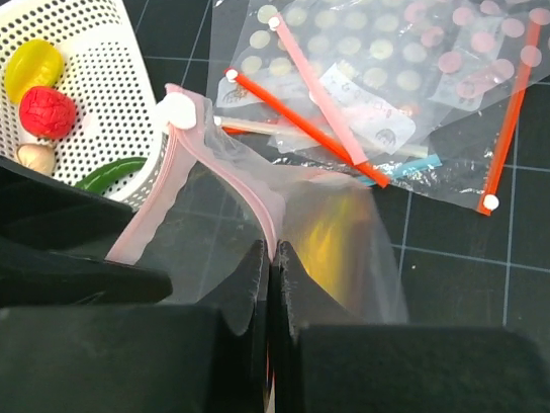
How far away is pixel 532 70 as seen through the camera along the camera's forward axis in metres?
0.440

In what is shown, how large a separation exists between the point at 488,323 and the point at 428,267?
7.6cm

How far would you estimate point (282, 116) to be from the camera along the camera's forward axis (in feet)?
1.601

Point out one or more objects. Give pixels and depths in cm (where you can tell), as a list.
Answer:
- white basket (115, 52): 57.6 cm
- beige egg (34, 156): 50.6 cm
- pink zipper (246, 188)

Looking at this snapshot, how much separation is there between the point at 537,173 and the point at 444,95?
13.1 cm

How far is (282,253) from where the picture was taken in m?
0.122

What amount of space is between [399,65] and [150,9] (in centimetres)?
38.3

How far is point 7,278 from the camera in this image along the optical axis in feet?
0.447

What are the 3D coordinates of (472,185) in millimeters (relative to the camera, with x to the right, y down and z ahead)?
(213, -22, 422)

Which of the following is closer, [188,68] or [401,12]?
[401,12]

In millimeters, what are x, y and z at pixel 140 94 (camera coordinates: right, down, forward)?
(-186, -154, 543)

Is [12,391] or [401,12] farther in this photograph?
[401,12]

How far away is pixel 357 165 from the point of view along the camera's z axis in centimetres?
43.8

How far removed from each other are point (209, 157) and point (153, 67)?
466 millimetres

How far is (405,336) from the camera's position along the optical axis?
0.033 m

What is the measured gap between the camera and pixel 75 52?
1.938ft

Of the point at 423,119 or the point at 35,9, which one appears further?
the point at 35,9

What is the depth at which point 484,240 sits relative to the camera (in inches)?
16.00
